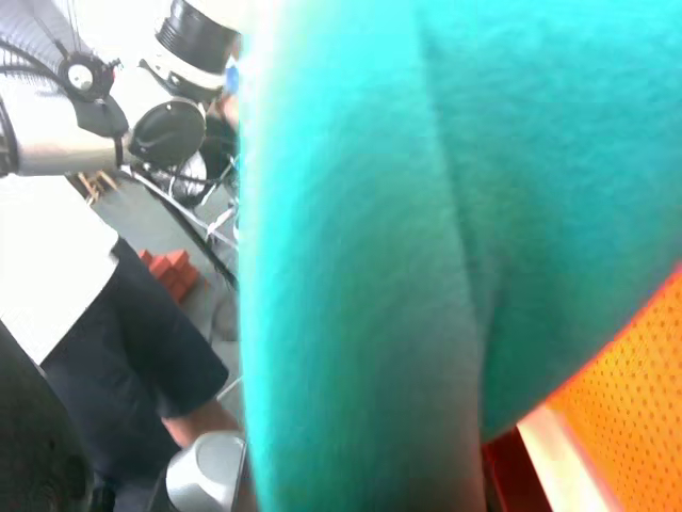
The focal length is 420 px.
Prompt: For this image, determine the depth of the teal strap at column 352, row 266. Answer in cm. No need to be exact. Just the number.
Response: 7

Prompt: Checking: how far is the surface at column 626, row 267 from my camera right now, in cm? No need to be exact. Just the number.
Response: 7

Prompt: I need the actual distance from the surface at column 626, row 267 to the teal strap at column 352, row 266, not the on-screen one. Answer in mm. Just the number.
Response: 46

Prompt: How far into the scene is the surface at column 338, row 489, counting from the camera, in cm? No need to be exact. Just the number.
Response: 7

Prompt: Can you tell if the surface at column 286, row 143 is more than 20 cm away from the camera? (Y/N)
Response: N

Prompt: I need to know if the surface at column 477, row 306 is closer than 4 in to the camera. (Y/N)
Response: Y

